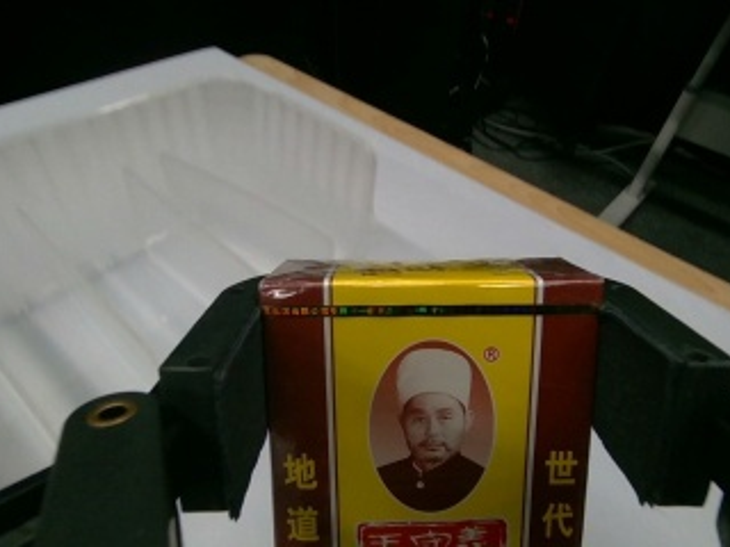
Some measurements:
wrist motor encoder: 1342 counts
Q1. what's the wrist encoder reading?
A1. The wrist motor encoder reads 1342 counts.

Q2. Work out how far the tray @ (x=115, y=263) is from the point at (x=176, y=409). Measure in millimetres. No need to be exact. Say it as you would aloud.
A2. Two hundred eighty-nine millimetres.

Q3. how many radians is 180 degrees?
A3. 180 degrees is pi radians, about 3.1416.

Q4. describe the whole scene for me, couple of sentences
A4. Two dark jaws grip a box printed with Chinese characters and an oval portrait of a person in a white hat. Behind it on the left is a translucent plastic tray with ridges or dividers, sitting on a white table with a wood-coloured edge. The background is dark, with some cables and a light-coloured metal leg on the floor at the right.

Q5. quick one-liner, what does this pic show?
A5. A black two-jaw gripper has a yellow and dark red packaged box between its jaws, over a white table with a clear plastic tray on it.

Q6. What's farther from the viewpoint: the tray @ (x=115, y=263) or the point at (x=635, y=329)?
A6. The tray @ (x=115, y=263).

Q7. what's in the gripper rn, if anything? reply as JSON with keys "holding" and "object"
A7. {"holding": true, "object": "yellow and dark red box with an oval portrait on the front"}

